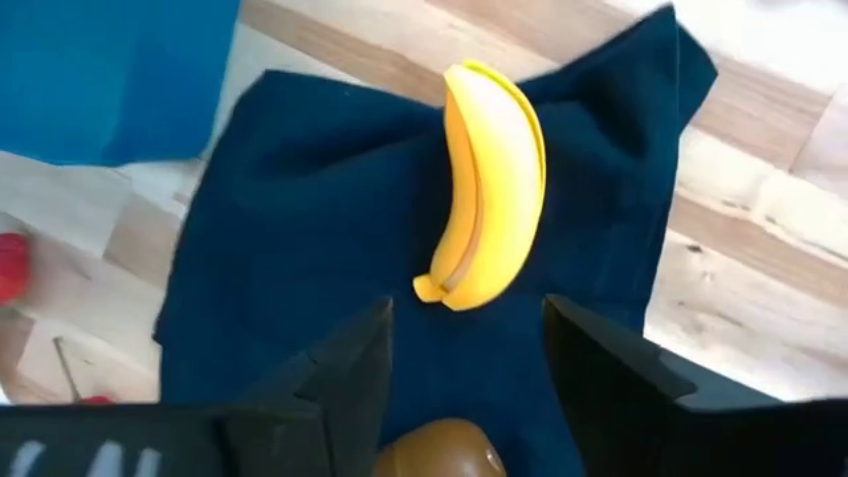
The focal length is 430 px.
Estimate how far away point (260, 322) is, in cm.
20.6
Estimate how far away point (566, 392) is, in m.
0.090
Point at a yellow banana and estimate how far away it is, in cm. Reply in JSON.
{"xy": [493, 131], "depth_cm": 14.7}
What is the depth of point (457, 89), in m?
0.147
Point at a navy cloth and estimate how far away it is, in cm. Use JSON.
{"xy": [316, 220], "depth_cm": 17.8}
